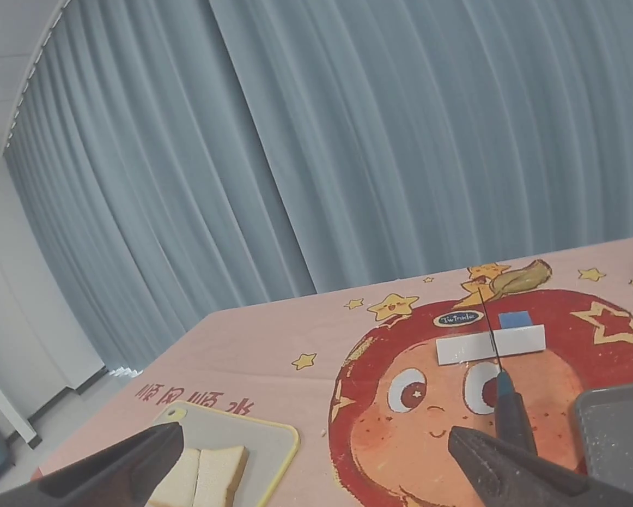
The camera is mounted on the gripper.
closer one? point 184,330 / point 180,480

Point 180,480

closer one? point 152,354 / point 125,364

Point 152,354

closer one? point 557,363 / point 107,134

Point 557,363

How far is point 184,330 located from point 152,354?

2.2 ft

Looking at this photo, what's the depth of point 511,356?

0.8 ft

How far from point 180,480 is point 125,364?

9.8 ft

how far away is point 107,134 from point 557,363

6.6 ft

